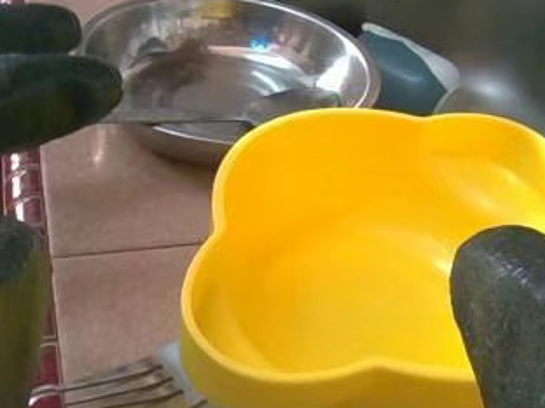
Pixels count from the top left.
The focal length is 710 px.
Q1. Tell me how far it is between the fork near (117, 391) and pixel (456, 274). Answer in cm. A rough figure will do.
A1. 14

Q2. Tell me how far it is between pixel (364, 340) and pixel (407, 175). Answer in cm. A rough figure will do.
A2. 6

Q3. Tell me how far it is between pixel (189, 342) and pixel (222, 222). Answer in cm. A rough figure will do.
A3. 4

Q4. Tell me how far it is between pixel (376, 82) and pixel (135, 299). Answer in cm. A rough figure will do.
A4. 16

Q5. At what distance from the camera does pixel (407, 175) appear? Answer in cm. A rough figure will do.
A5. 25

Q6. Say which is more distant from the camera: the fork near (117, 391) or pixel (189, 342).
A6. fork near (117, 391)

